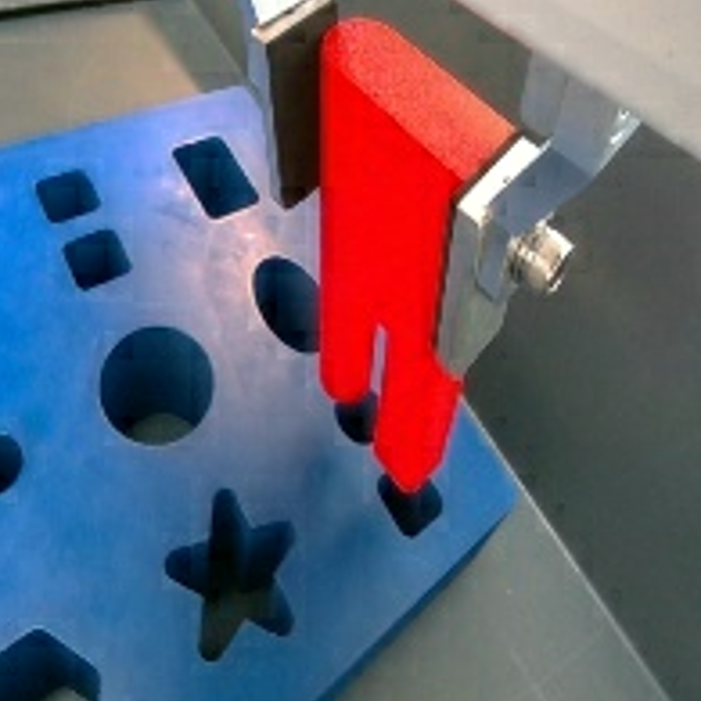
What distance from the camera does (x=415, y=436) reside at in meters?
0.174

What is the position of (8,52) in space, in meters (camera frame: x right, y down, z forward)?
(-0.223, -0.146, 0.365)

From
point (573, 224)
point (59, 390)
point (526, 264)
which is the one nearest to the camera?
point (526, 264)

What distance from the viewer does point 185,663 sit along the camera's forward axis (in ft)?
0.576

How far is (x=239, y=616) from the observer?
0.765 feet

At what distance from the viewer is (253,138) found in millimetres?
304

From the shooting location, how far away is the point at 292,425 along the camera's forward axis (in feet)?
0.740

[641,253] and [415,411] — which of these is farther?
[641,253]

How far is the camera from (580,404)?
0.276 meters

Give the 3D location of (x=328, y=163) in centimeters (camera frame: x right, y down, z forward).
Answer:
(-0.6, -3.6, 14.6)

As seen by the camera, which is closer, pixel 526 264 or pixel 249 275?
pixel 526 264

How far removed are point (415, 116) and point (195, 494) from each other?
0.432ft

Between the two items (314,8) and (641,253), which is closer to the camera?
(314,8)

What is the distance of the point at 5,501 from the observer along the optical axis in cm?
18.5

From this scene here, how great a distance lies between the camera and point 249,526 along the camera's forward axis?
0.202 metres

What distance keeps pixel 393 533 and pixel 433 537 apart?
0.016 m

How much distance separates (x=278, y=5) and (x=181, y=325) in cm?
12.9

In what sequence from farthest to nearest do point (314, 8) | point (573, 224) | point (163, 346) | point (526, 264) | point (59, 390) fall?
point (573, 224), point (163, 346), point (59, 390), point (314, 8), point (526, 264)

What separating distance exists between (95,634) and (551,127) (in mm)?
167

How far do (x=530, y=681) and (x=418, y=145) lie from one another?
20.7 centimetres

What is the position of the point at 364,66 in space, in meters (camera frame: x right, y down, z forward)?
(0.003, -0.050, 0.131)

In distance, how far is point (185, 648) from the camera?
17.7 cm

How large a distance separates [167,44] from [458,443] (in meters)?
0.314
